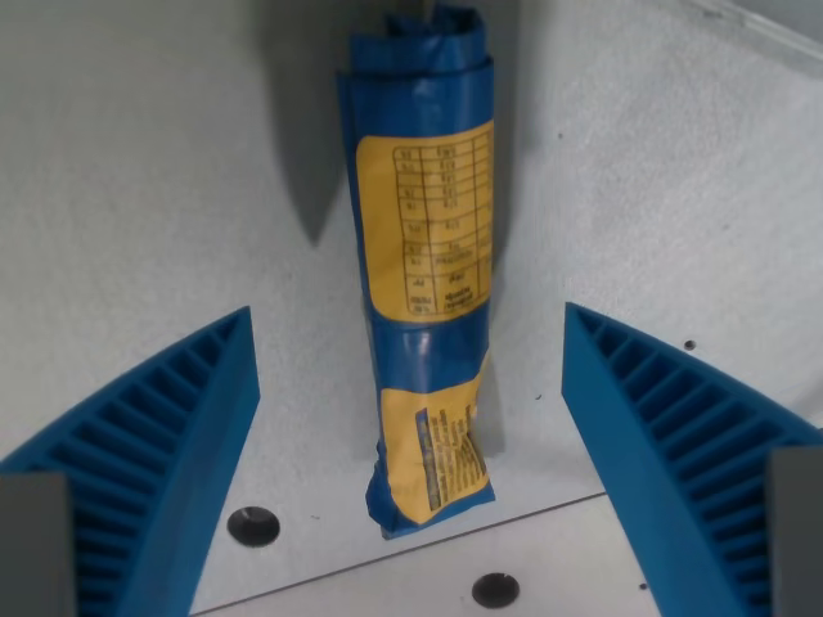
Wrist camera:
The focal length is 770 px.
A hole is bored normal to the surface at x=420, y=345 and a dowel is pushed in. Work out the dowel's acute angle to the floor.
about 84°

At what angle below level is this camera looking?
about 63°

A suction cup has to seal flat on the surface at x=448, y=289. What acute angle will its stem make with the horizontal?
about 75°

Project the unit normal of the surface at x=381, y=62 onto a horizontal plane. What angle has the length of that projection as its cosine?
about 54°

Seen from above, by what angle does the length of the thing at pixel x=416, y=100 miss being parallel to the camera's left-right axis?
about 87°

